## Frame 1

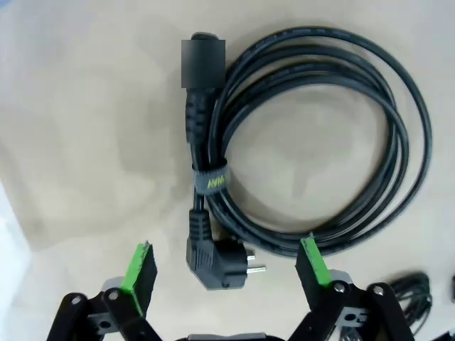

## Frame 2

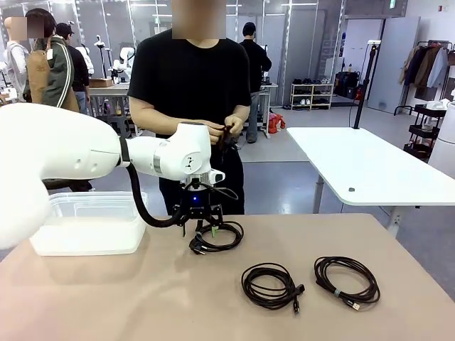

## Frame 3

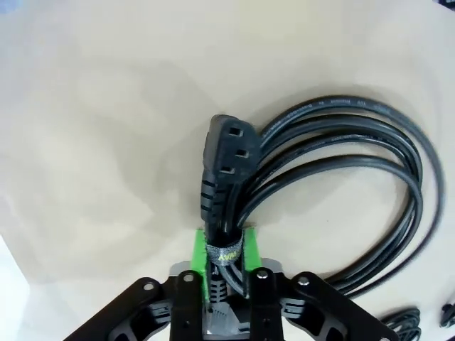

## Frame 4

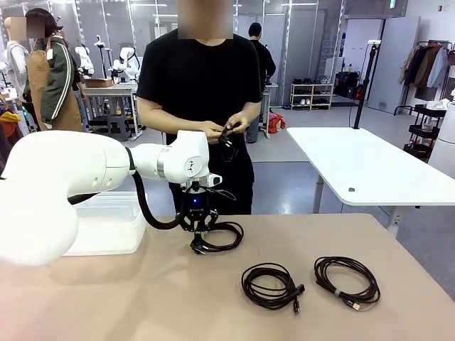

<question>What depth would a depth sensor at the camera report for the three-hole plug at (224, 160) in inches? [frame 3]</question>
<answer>4.0 in</answer>
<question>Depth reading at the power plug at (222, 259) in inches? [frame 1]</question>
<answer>6.4 in</answer>
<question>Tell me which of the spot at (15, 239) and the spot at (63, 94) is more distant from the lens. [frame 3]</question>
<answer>the spot at (15, 239)</answer>
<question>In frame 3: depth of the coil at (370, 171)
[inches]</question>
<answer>5.4 in</answer>
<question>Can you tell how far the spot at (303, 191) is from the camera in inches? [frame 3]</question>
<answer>5.6 in</answer>
